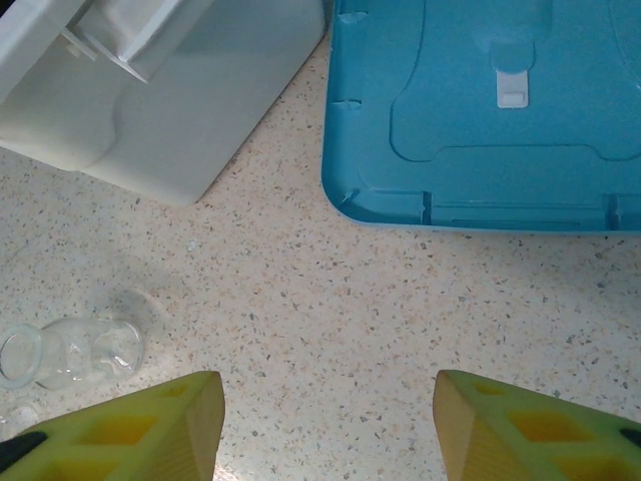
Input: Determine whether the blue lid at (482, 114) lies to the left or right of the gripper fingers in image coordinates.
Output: right
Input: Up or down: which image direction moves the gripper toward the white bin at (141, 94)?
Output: up
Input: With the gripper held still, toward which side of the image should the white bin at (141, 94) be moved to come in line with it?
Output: right
